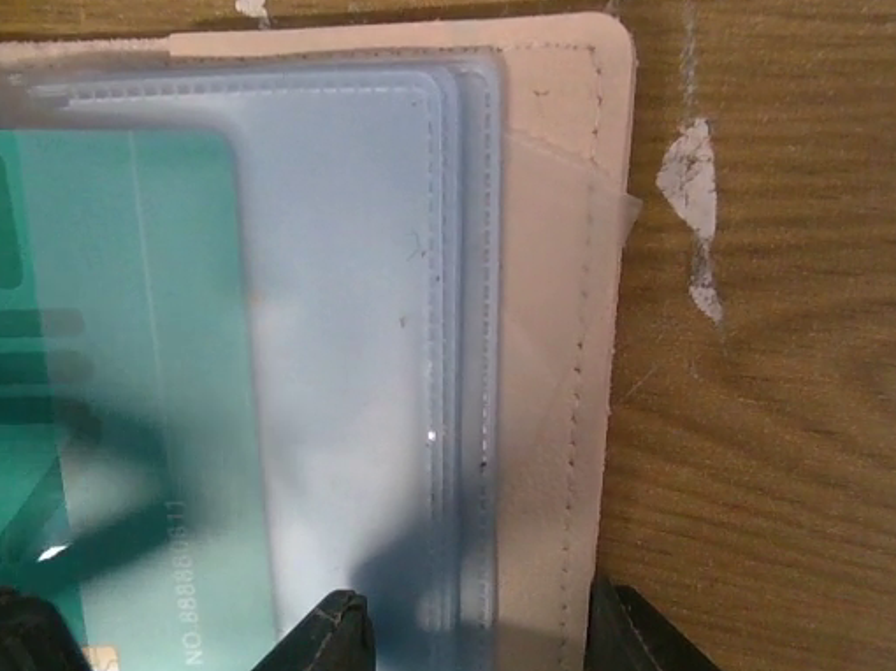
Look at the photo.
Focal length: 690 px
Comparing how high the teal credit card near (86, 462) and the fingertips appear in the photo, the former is higher.
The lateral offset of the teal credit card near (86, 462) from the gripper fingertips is 5.3 cm left.
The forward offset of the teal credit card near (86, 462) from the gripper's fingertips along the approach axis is 0.6 cm.
